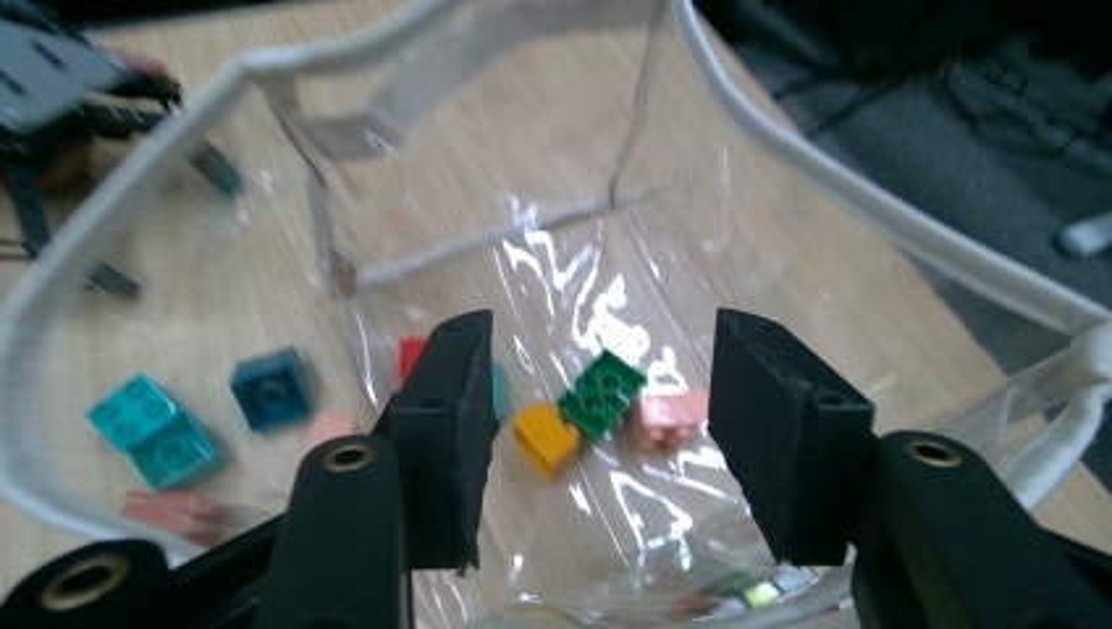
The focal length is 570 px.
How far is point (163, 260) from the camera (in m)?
0.352
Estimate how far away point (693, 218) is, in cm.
41.0
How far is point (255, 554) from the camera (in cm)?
6.2
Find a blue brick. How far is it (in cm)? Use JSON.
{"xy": [268, 383], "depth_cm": 29.8}
